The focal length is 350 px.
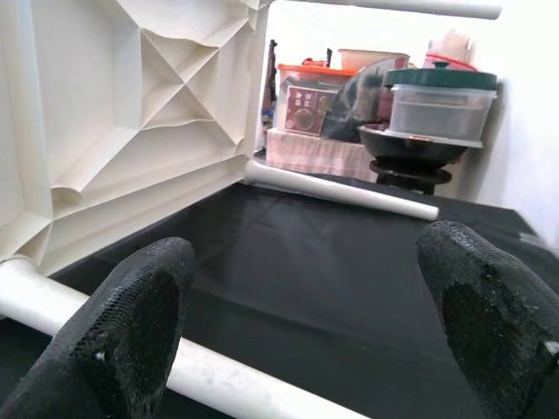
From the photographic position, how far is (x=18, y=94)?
0.255m

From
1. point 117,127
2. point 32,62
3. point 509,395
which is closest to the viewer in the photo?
point 509,395

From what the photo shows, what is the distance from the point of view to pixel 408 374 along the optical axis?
11.32 inches

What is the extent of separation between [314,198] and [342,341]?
418 millimetres

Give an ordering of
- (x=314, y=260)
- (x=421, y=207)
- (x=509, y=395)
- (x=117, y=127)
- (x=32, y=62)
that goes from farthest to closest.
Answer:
(x=421, y=207), (x=314, y=260), (x=117, y=127), (x=32, y=62), (x=509, y=395)

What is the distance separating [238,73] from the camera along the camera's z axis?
58.8 cm

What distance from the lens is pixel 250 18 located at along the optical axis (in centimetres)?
55.7

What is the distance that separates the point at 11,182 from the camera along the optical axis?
27.4 centimetres

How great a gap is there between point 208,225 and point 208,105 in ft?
0.589

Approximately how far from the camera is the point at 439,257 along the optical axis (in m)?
0.090

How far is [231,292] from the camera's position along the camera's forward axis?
377 millimetres

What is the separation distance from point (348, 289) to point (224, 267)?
14.7cm

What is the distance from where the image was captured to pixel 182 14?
1.363 ft

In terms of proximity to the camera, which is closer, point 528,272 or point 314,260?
point 528,272

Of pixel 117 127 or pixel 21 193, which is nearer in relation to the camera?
pixel 21 193

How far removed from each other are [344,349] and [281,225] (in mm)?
282

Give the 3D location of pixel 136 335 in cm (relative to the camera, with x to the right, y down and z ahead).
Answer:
(-2.7, 2.4, 6.6)

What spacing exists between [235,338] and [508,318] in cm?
27.7

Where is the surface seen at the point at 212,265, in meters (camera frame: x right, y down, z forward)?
(-0.082, 0.072, 0.428)

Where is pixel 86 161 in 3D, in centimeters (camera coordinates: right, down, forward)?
(-18.2, -4.3, 33.2)

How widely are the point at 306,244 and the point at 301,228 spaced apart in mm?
62

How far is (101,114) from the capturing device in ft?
1.134

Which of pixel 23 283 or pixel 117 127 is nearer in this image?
pixel 23 283
